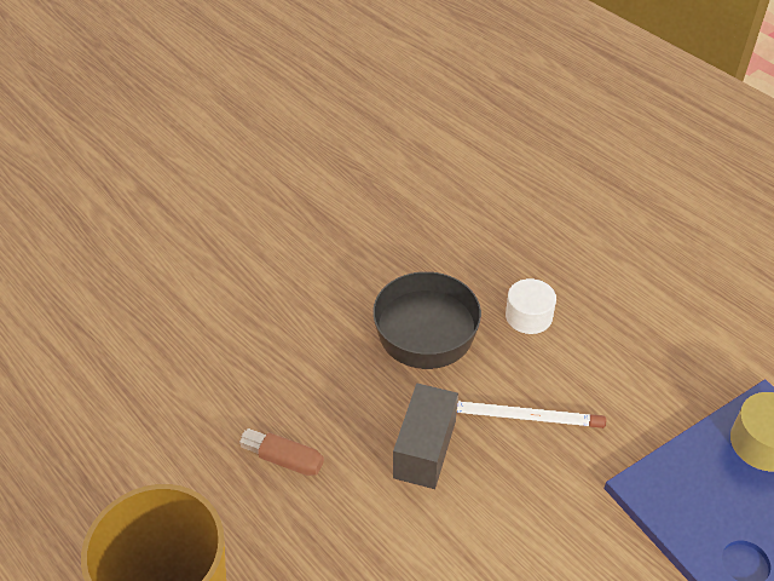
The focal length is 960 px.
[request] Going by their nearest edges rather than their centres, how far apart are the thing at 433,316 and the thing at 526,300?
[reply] 22 mm
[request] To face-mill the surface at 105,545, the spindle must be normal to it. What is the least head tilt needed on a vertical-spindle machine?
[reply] 84 deg
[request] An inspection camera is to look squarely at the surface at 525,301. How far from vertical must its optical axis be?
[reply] 0 deg
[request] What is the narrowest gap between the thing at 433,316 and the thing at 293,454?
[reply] 93 mm
